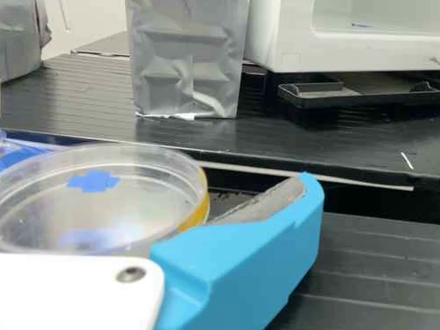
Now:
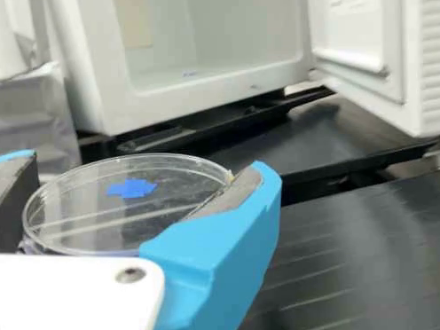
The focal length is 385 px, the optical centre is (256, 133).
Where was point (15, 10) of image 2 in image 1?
out of view
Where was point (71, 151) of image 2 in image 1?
[233, 76]
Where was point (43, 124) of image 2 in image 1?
[215, 40]
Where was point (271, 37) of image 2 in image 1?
out of view
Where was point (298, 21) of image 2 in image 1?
out of view
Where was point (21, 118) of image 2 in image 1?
[197, 28]
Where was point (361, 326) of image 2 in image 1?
out of view
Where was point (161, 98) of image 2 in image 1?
[336, 45]
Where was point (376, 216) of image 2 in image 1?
out of view
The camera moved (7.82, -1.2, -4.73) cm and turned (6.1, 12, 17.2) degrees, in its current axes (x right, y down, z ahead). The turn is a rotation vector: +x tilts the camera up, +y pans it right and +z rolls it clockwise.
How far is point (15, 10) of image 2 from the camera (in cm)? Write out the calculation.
Same point in image 1: out of view, so can't triangulate
Depth ≈ 45.0 cm
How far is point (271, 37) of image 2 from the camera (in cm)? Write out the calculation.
Same point in image 1: out of view, so can't triangulate
Depth ≈ 60.0 cm
